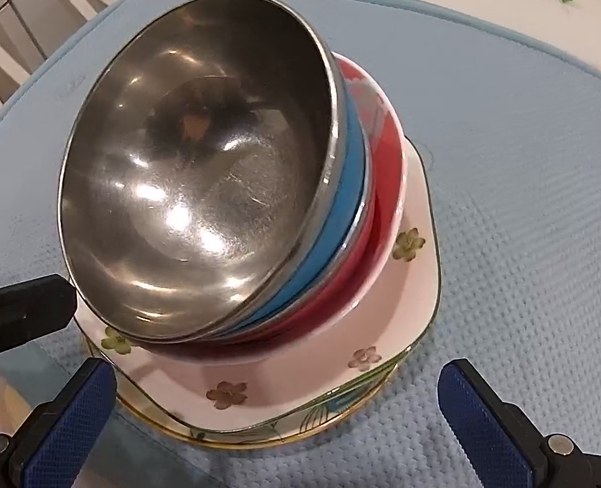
Give the pixel coordinates of a floral plate.
(405, 303)
